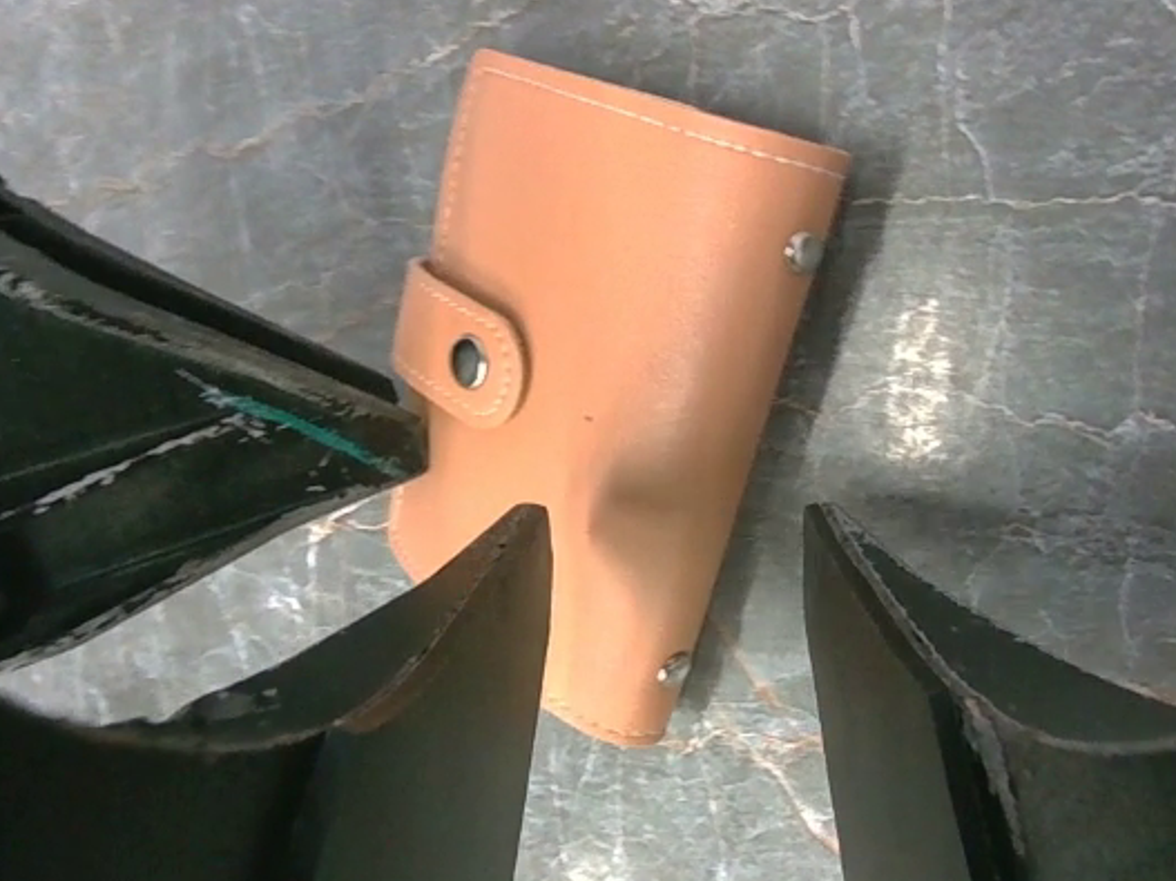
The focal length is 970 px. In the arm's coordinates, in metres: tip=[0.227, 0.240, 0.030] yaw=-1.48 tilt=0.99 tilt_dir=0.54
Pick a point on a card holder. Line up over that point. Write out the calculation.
Card holder: at (612, 344)
Where the gripper would land: (694, 520)
Error right in the image ≈ -0.011 m
Error up in the image ≈ 0.028 m
Image right, in the arm's axes = (cos(yaw), sin(yaw)) = (cos(-1.48), sin(-1.48)) = (0.091, -0.996)
Image up, in the arm's axes = (-sin(yaw), cos(yaw)) = (0.996, 0.091)
Move = error right × image right + error up × image up = -0.011 × (0.091, -0.996) + 0.028 × (0.996, 0.091) = (0.027, 0.014) m
New position = tip + move = (0.227, 0.240) + (0.027, 0.014) = (0.254, 0.254) m
Length of the move = √(0.027² + 0.014²) = 0.030 m
Lined up to begin with (within 0.02 m)? 0.030 ≥ 0.02, so no
